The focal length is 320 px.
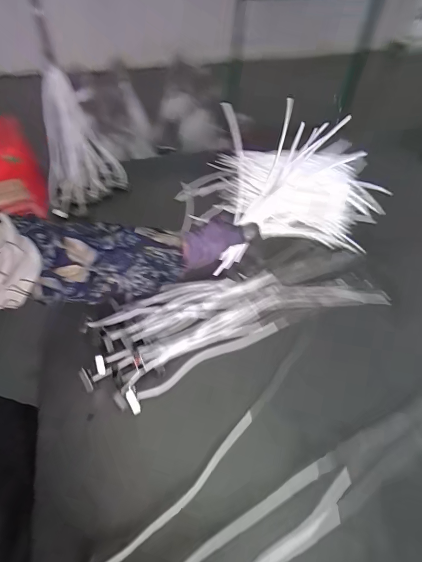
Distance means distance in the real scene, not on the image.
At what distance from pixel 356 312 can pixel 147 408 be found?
0.394 m

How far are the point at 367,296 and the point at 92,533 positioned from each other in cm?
55.0

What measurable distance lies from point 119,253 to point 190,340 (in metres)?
0.186

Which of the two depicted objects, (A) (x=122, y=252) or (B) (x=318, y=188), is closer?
(A) (x=122, y=252)

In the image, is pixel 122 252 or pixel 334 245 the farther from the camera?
pixel 334 245

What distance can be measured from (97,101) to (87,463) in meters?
1.653

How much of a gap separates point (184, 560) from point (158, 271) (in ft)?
1.133

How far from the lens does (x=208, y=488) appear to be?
422 millimetres

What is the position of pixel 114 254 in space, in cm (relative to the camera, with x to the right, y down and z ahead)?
(-12.6, -3.5, 41.7)

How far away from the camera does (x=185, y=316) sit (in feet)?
1.790

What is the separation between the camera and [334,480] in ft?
1.348

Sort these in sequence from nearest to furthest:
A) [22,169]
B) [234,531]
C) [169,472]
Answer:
1. [234,531]
2. [169,472]
3. [22,169]

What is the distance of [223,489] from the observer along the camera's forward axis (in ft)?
1.379

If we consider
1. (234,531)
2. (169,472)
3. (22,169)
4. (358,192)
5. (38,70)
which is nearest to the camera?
(234,531)

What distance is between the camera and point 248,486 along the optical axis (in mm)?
419

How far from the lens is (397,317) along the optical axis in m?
0.568

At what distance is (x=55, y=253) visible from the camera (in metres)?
0.382

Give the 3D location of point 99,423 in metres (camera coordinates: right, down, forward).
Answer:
(-0.161, 0.206, 0.462)

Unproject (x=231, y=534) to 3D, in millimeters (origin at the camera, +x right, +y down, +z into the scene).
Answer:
(25, 304, 382)

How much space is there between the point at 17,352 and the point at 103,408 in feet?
0.533

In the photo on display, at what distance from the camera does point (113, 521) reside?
38.8cm

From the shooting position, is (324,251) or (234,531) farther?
(324,251)

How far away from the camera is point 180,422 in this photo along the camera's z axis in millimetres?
470
